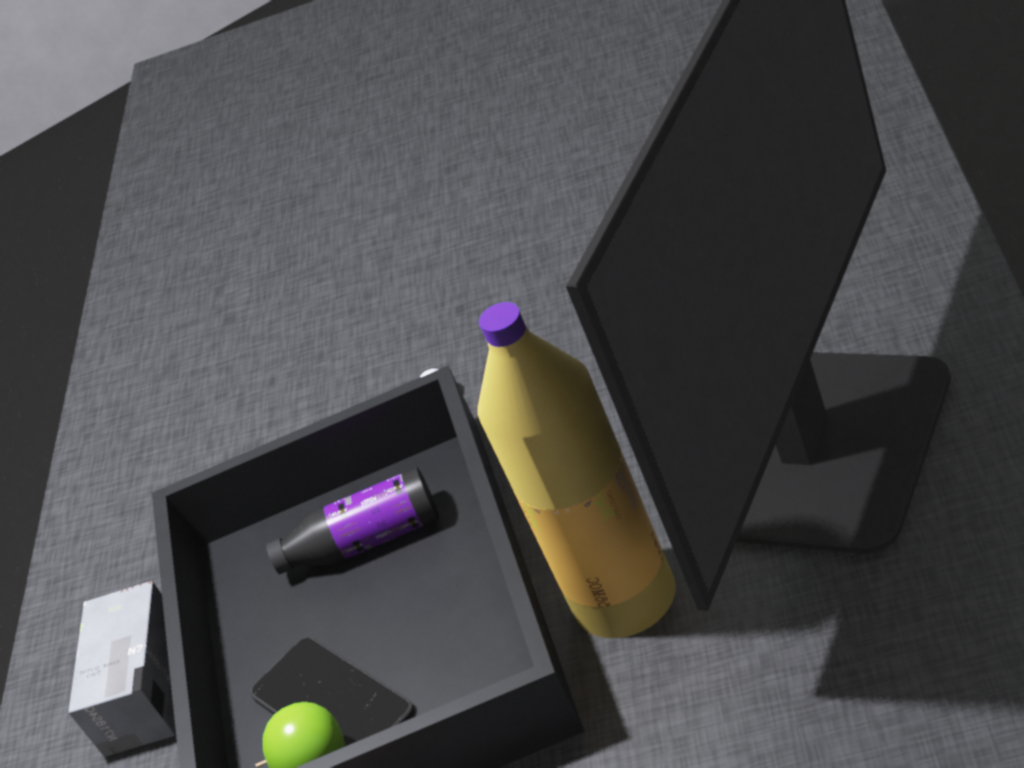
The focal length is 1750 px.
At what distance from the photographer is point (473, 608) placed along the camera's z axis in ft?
4.844

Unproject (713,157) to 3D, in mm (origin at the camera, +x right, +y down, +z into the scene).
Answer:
(142, -160, 1235)

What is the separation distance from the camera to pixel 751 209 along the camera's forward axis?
129.9 centimetres

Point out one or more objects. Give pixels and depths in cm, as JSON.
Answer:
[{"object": "bottle", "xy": [571, 479], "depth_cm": 128.8}]

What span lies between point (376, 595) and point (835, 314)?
0.489m

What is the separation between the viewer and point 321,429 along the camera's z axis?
160.6 cm

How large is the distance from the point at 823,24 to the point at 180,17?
305.3 cm

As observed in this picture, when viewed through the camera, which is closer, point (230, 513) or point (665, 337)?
point (665, 337)

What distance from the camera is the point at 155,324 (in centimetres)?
196.9

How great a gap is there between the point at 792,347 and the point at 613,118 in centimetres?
65.0

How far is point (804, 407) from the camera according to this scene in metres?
1.441

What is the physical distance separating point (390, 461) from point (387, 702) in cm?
29.3

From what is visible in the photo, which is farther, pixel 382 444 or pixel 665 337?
pixel 382 444

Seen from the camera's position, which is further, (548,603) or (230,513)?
(230,513)

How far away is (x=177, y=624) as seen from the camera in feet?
4.842

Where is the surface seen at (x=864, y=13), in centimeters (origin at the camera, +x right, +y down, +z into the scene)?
(39.4, -41.4, 195.2)

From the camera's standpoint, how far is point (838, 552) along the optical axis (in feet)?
4.567

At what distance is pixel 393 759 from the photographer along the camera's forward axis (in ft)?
4.313
